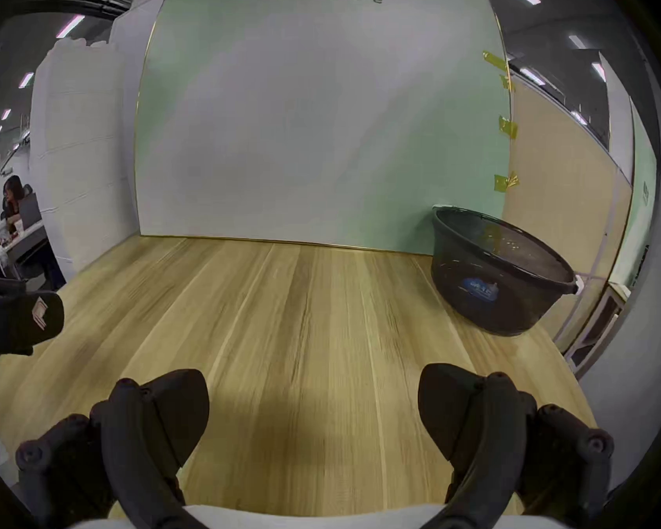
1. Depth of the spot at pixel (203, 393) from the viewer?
approx. 8.0 cm
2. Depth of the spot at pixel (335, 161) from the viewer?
approx. 50.7 cm
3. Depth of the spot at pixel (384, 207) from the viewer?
approx. 55.6 cm
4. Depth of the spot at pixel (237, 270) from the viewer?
approx. 45.0 cm
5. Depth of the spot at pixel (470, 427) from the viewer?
approx. 5.3 cm
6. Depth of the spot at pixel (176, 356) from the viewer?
approx. 24.4 cm
